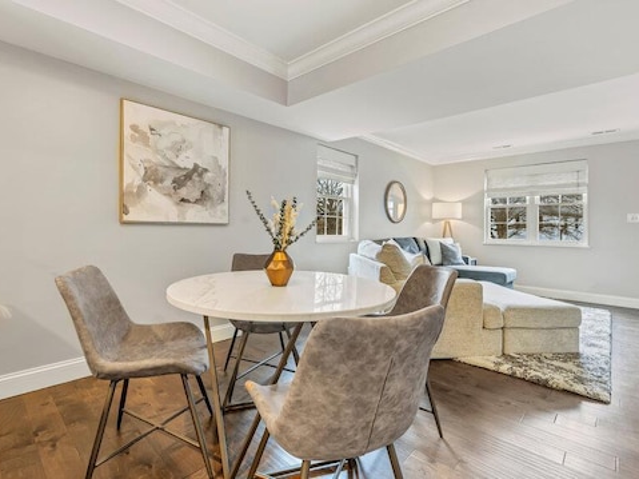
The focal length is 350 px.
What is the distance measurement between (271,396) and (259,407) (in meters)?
0.06

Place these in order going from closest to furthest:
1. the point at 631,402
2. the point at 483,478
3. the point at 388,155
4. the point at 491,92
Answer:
1. the point at 483,478
2. the point at 631,402
3. the point at 491,92
4. the point at 388,155

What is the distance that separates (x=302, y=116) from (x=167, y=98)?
1230 millimetres

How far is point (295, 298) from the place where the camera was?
4.66 ft

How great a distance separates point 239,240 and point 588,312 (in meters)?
4.31

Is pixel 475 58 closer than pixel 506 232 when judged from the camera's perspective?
Yes

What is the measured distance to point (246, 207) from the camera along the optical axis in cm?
342

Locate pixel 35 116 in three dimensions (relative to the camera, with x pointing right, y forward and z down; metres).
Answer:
(-1.82, 2.10, -0.79)

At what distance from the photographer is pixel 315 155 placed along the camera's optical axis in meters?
4.19

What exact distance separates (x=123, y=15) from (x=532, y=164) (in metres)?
5.83

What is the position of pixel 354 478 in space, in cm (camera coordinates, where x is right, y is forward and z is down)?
(14, 146, 100)

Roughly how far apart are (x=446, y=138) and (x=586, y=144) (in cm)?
199

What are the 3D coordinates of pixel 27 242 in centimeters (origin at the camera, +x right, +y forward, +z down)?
(-187, 210, 2)

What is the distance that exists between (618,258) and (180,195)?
5745mm

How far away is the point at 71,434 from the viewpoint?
1.69 metres

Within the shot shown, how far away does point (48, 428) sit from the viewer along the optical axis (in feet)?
5.66

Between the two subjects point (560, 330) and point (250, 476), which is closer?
point (250, 476)

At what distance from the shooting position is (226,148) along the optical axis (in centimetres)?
316

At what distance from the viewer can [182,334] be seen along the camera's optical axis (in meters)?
1.71

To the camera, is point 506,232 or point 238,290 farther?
point 506,232

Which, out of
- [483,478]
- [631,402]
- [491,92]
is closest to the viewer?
[483,478]

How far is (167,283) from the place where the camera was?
2.82 metres

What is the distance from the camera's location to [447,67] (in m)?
2.39
